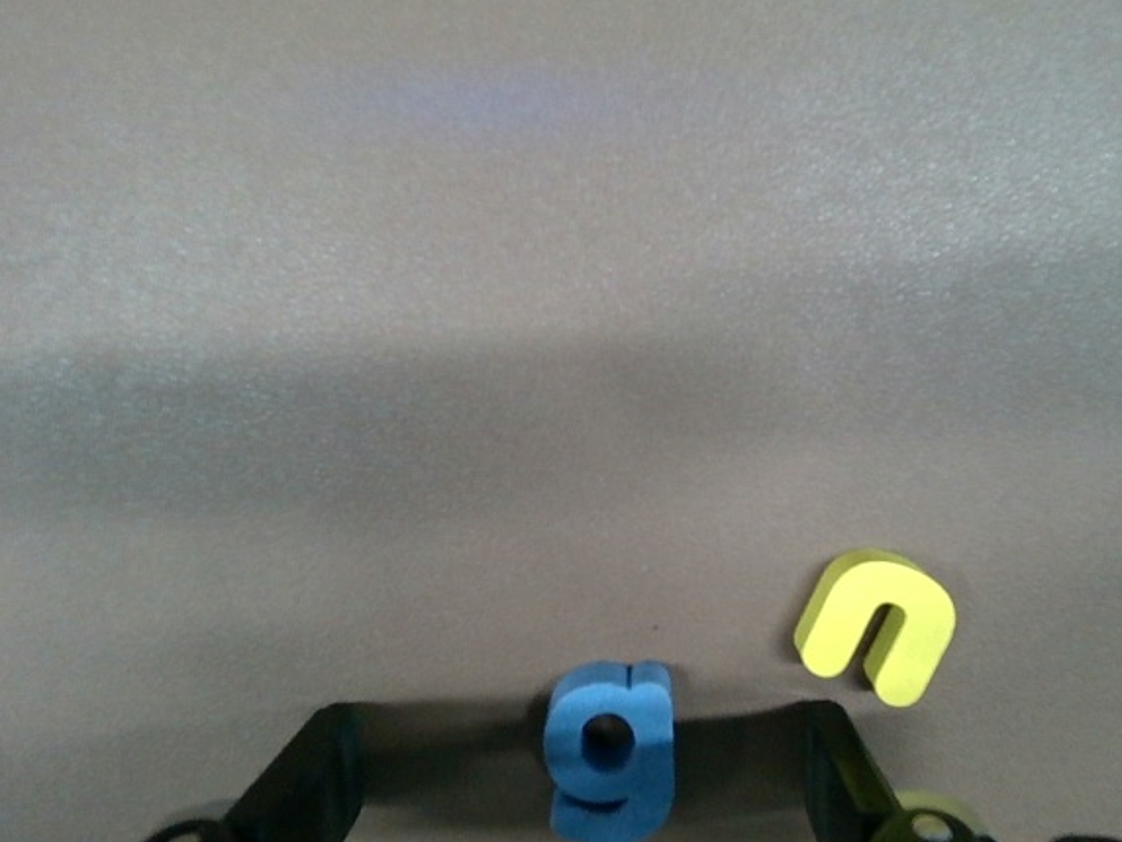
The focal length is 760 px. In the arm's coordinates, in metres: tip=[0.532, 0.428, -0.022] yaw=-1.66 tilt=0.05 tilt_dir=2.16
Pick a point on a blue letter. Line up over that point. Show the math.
Blue letter: at (609, 752)
Spot straight below the gripper: (582, 715)
Gap right in the picture ~ 0.008 m
Gap up in the picture ~ 0.005 m, after correcting for the viewing angle (in raw pixels, the point is below the landing spot)
Picture right, in the arm's axes = (cos(yaw), sin(yaw)) = (cos(-1.66), sin(-1.66)) = (-0.089, -0.996)
Picture up, in the arm's axes = (-sin(yaw), cos(yaw)) = (0.996, -0.089)
Move = gap right * picture right + gap up * picture up = 0.008 * (-0.089, -0.996) + 0.005 * (0.996, -0.089) = (0.004, -0.008) m
Goal = tip + move = (0.532, 0.428) + (0.004, -0.008) = (0.536, 0.420) m
Length of the move = sqrt(0.004**2 + (-0.008)**2) = 0.009 m
Lined up before moving (within 0.02 m)? 0.009 < 0.02, so yes
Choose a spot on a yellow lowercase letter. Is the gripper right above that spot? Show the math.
Yellow lowercase letter: at (915, 644)
Spot straight below the gripper: (582, 715)
Gap right in the picture ~ 0.062 m
Gap up in the picture ~ 0.027 m
Picture right, in the arm's axes = (cos(yaw), sin(yaw)) = (cos(-1.66), sin(-1.66)) = (-0.089, -0.996)
Picture up, in the arm's axes = (-sin(yaw), cos(yaw)) = (0.996, -0.089)
Move = gap right * picture right + gap up * picture up = 0.062 * (-0.089, -0.996) + 0.027 * (0.996, -0.089) = (0.021, -0.064) m
Goal = tip + move = (0.532, 0.428) + (0.021, -0.064) = (0.553, 0.364) m
Length of the move = sqrt(0.021**2 + (-0.064)**2) = 0.067 m
Lined up (within 0.02 m)? 0.067 >= 0.02, so no
